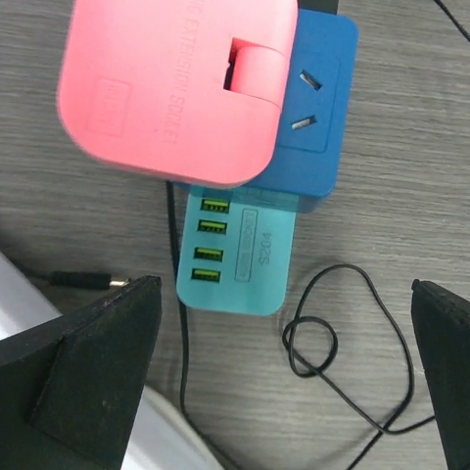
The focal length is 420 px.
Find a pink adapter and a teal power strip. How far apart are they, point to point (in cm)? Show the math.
Pink adapter: at (175, 64), depth ≈ 11.0 cm
Teal power strip: at (236, 249), depth ≈ 18.9 cm
Gap in the image plane ≈ 5.1 cm
Depth gap = 18.9 − 11.0 = 7.9 cm
Total distance = √(gap in the image plane² + depth gap²) = √(5.1² + 7.9²) = 9.4 cm
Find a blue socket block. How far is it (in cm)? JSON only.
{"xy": [294, 183], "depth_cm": 13.2}
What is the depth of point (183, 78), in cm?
11.1
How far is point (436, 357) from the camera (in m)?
0.123
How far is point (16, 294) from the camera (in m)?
0.173
